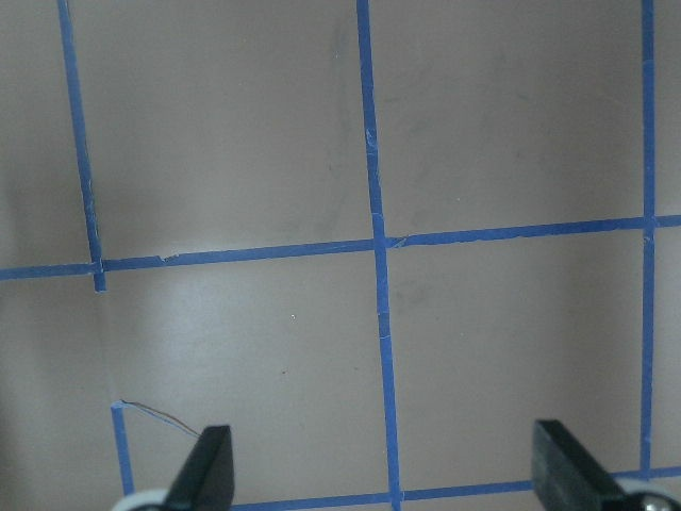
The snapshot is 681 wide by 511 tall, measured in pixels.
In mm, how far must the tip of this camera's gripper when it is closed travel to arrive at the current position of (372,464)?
329

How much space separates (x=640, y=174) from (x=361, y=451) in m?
0.349

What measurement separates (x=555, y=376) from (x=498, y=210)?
162 millimetres

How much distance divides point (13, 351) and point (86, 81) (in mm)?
245

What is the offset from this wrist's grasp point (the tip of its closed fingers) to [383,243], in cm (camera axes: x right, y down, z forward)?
(2.4, -6.8, 27.1)

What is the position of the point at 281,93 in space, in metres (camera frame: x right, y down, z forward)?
(-0.051, -0.135, 0.412)

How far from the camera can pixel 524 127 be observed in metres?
0.420

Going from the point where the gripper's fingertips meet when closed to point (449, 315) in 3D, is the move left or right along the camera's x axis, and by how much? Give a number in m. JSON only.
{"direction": "right", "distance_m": 0.083}

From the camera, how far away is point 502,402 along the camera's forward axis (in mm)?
453

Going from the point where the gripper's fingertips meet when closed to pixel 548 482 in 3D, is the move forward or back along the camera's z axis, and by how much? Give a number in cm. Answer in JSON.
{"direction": "back", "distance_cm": 2.6}

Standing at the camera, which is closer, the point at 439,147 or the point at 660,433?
the point at 439,147

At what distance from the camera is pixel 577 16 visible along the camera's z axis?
0.408 meters

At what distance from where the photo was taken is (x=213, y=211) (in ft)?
1.391

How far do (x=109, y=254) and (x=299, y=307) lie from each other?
170 millimetres

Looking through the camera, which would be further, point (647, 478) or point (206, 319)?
point (647, 478)

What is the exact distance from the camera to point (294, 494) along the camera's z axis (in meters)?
0.461

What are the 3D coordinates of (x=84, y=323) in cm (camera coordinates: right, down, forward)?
(-22.7, 5.9, 43.5)

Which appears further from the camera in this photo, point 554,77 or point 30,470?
point 30,470

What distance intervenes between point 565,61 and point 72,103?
1.351 ft

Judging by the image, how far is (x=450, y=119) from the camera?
1.370 ft

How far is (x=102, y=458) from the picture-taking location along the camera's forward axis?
0.452 meters

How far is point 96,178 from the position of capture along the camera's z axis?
16.46 inches

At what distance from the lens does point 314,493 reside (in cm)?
46.1

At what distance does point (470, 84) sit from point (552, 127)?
7.9cm

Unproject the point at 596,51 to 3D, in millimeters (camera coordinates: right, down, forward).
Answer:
(212, -171, 412)
